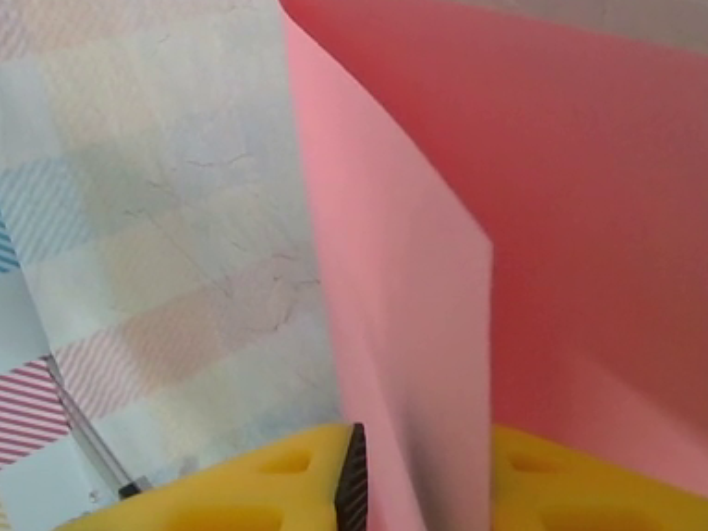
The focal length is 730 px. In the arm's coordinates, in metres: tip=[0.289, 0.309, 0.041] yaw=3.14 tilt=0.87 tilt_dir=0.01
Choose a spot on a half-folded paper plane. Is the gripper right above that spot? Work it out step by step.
Half-folded paper plane: pixel (647, 241)
Where the gripper would land: (558, 358)
Offset right in the image ≈ 0.012 m
Offset up in the image ≈ 0.026 m
Image right, in the arm's axes = (cos(yaw), sin(yaw)) = (cos(3.14), sin(3.14)) = (-1.000, 0.002)
Image up, in the arm's axes = (-sin(yaw), cos(yaw)) = (-0.002, -1.000)
Move = offset right * image right + offset up * image up = 0.012 * (-1.000, 0.002) + 0.026 * (-0.002, -1.000) = (-0.012, -0.026) m
Goal = tip + move = (0.289, 0.309) + (-0.012, -0.026) = (0.277, 0.283) m
Distance to move = sqrt((-0.012)^2 + (-0.026)^2) = 0.029 m
Lined up (within 0.02 m)? 0.029 >= 0.02, so no
